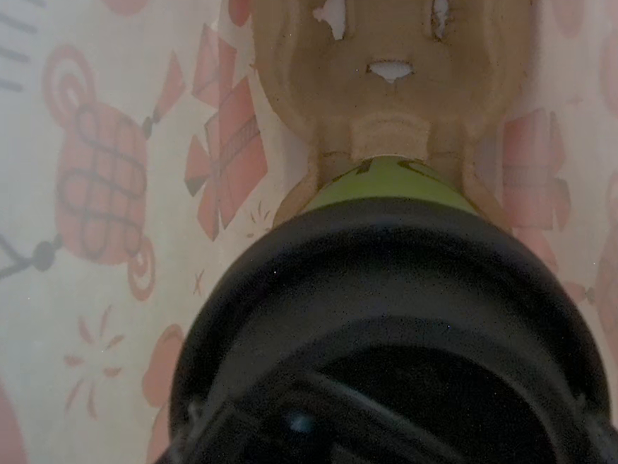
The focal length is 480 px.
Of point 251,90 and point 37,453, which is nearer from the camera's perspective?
point 37,453

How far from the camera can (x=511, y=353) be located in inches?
2.65

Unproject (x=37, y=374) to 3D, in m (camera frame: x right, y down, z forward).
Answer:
(-0.052, 0.025, 0.112)

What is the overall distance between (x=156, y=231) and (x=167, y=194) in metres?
0.011

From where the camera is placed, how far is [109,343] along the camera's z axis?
0.443ft

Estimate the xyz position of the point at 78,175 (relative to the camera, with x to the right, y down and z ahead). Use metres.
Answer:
(-0.050, -0.013, 0.117)

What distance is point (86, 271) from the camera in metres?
0.124

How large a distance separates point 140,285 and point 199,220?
0.122ft

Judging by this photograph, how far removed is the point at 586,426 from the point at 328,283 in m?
0.045

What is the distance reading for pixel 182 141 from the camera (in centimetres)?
16.1

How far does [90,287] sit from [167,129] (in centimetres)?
4.8

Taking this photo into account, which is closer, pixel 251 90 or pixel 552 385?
pixel 552 385

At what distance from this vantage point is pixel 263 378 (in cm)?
7.4

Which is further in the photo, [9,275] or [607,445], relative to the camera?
[9,275]

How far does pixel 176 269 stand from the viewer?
0.545 feet

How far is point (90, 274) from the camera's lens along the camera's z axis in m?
0.125

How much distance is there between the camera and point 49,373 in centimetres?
11.6

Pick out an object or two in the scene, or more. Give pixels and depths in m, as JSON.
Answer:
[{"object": "packed cup", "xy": [382, 267], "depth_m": 0.079}]
